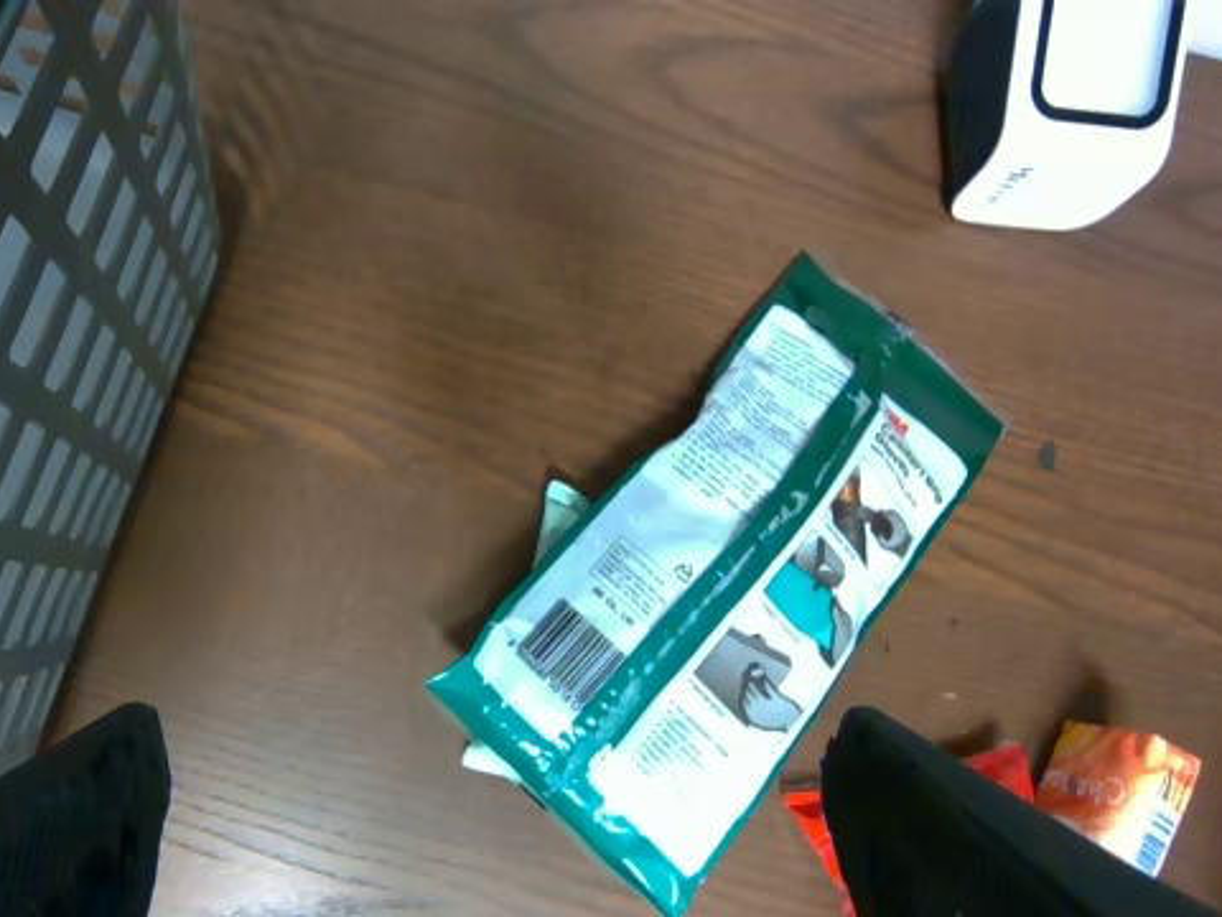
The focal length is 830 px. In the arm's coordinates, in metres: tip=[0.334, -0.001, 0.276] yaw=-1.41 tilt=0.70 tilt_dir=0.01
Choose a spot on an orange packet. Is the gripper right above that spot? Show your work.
Orange packet: pixel (1121, 778)
Where the gripper would land: (406, 678)
Offset right in the image ≈ 0.304 m
Offset up in the image ≈ -0.039 m
Image right, in the arm's axes = (cos(yaw), sin(yaw)) = (cos(-1.41), sin(-1.41)) = (0.160, -0.987)
Image up, in the arm's axes = (-sin(yaw), cos(yaw)) = (0.987, 0.160)
Move = offset right × image right + offset up × image up = 0.304 × (0.160, -0.987) + (-0.039) × (0.987, 0.160) = (0.010, -0.306) m
Goal = tip + move = (0.334, -0.001) + (0.010, -0.306) = (0.344, -0.307) m
Distance to move = √(0.010² + (-0.306)²) = 0.306 m
Lined up (within 0.02 m)? 0.306 ≥ 0.02, so no
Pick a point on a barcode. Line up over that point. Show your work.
Barcode: pixel (566, 648)
Where the gripper would land: (406, 678)
Offset right in the image ≈ 0.063 m
Offset up in the image ≈ 0.014 m
Image right, in the arm's axes = (cos(yaw), sin(yaw)) = (cos(-1.41), sin(-1.41)) = (0.160, -0.987)
Image up, in the arm's axes = (-sin(yaw), cos(yaw)) = (0.987, 0.160)
Move = offset right × image right + offset up × image up = 0.063 × (0.160, -0.987) + 0.014 × (0.987, 0.160) = (0.024, -0.060) m
Goal = tip + move = (0.334, -0.001) + (0.024, -0.060) = (0.358, -0.061) m
Distance to move = √(0.024² + (-0.060)²) = 0.065 m
Lined up before the move (within 0.02 m)? 0.065 ≥ 0.02, so no
